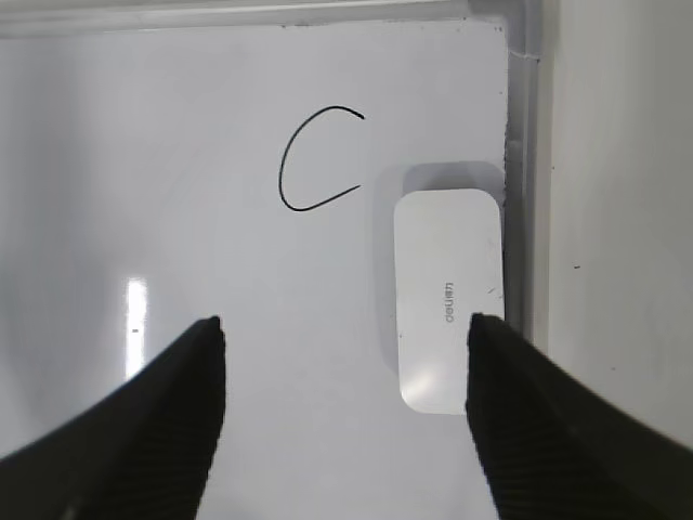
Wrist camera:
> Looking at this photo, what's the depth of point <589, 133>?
approximately 32.1 cm
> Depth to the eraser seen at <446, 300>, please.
approximately 32.9 cm
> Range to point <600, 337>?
approximately 32.4 cm
